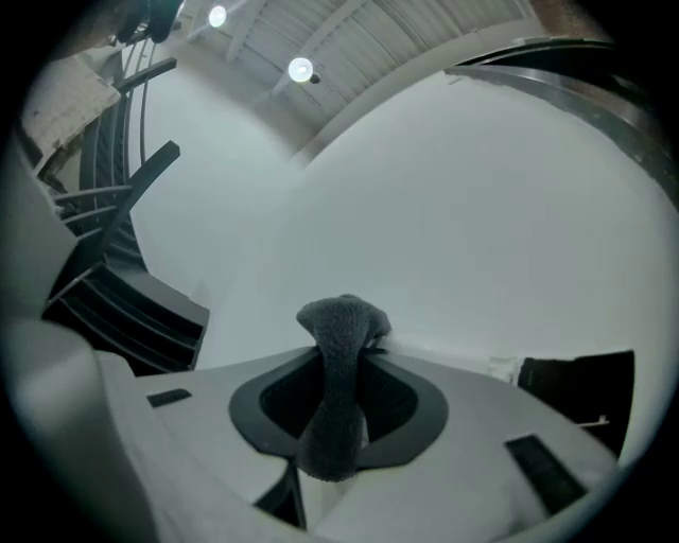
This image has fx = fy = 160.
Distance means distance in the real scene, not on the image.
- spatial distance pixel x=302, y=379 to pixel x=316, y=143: 472.0cm.
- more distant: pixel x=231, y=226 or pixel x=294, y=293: Pixel x=231, y=226.
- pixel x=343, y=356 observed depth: 8.5cm.
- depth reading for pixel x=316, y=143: 348.2cm.
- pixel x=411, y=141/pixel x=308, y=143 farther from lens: Pixel x=308, y=143.
